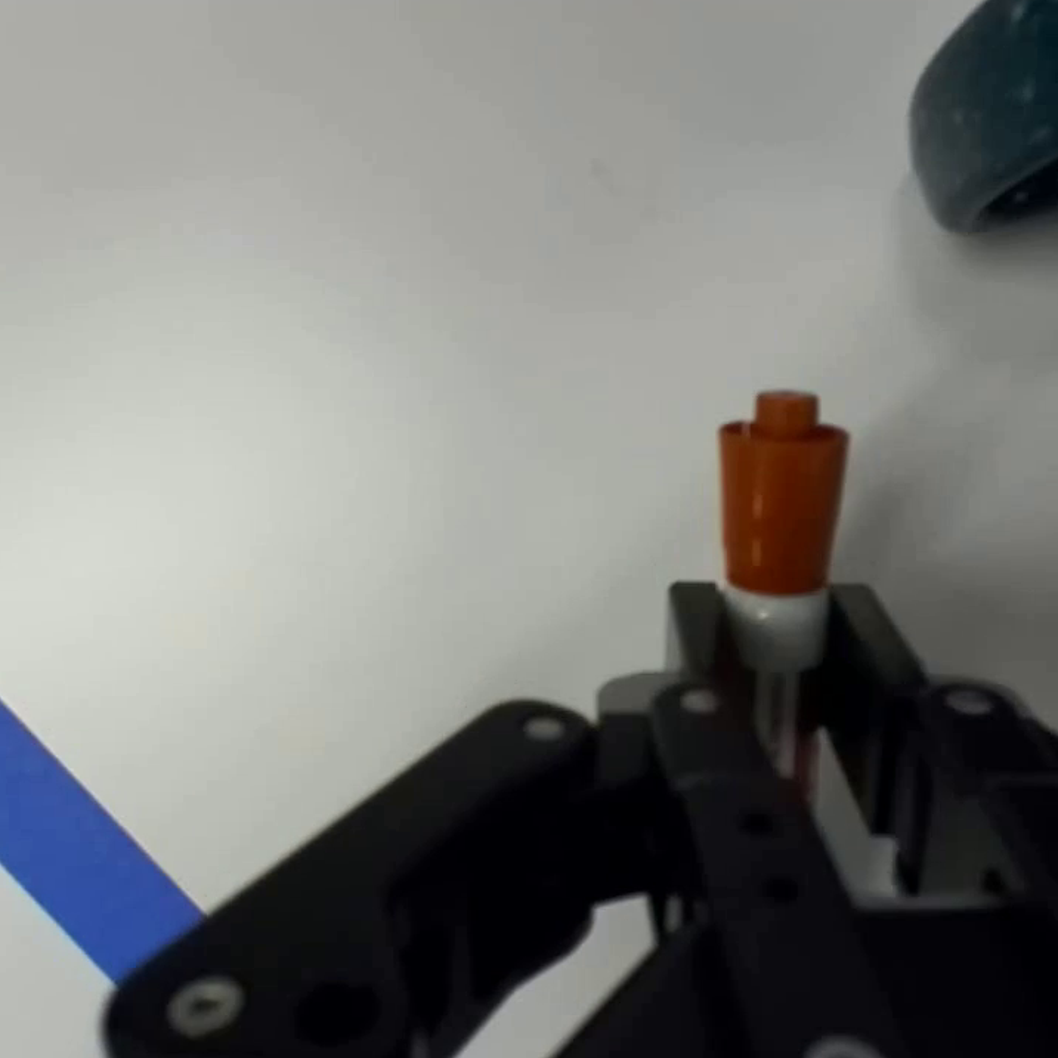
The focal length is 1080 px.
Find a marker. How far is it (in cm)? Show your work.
Pixel: (780, 451)
Endpoints: (726, 584), (828, 595)
Size in the image = √((828 - 726)² + (595 - 584)²) = 103 px
Real size ≈ 1.5 cm
Distance from the camera = focal length × real size / size in the image = 1080 × 1.5 / 103 = 15.7 cm
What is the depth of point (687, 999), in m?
0.085
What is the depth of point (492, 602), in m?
0.216
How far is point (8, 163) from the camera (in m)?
0.218
